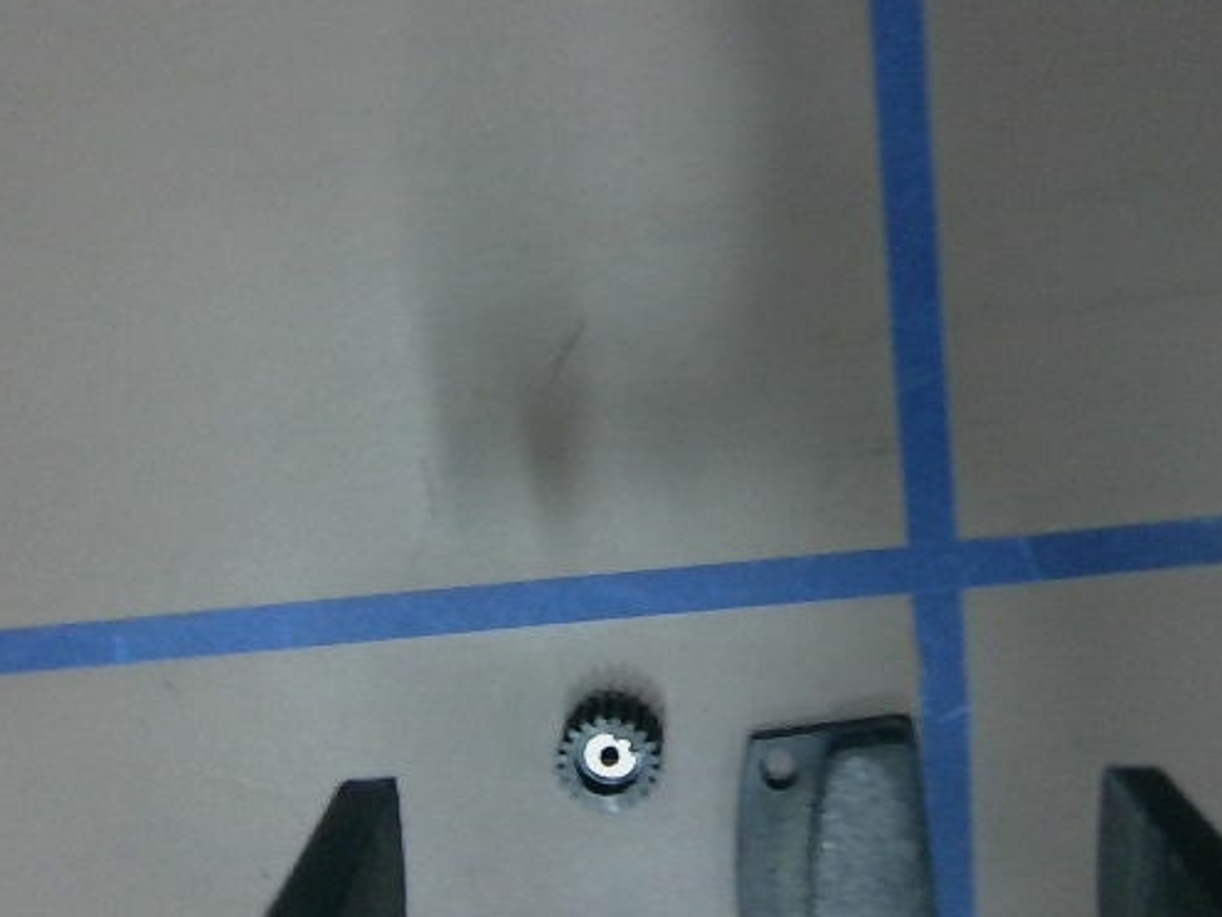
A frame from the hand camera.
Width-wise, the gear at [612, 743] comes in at 0.8 in.
